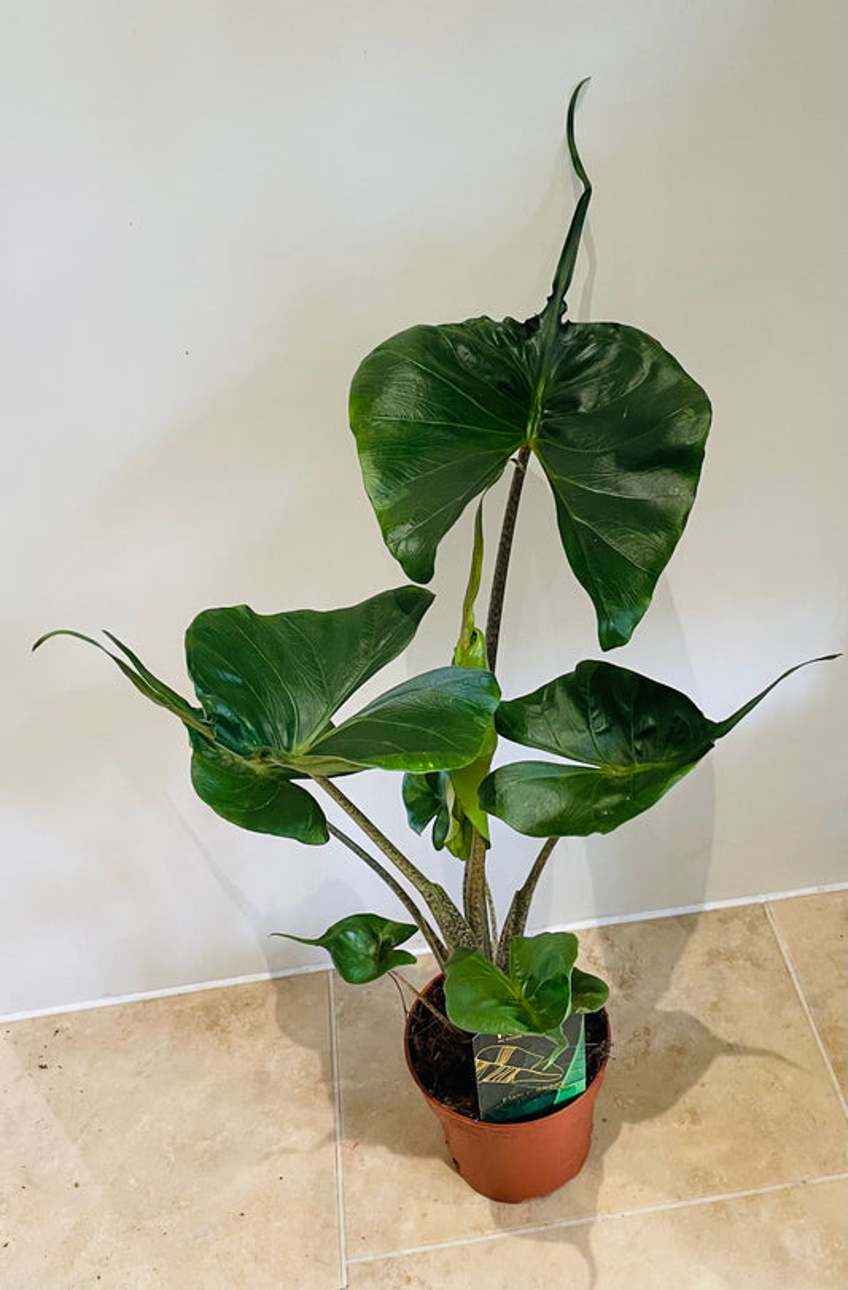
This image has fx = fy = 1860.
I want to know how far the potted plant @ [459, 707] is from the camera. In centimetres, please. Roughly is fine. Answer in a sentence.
The camera is 97 cm from the potted plant @ [459, 707].
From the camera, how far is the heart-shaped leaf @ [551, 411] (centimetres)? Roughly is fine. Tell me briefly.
103 cm or so.
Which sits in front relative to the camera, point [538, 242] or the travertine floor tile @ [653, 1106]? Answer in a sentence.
Point [538, 242] is the nearer one.
